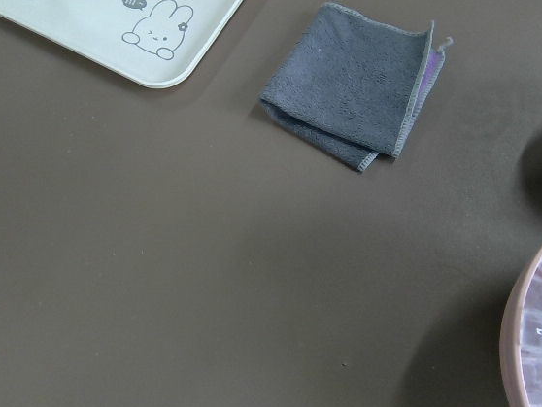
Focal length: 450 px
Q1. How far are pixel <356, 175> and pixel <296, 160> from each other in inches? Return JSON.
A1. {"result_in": 2.0}

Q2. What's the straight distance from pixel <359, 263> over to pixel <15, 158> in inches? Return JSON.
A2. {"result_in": 12.5}

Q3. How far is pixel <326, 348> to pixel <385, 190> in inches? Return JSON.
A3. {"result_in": 5.2}

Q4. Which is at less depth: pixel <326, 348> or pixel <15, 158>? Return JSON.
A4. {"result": "pixel <326, 348>"}

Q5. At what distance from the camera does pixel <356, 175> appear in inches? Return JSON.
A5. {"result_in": 14.5}

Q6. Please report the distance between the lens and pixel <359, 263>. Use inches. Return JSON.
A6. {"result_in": 13.6}

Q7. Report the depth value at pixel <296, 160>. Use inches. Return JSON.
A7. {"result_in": 14.9}

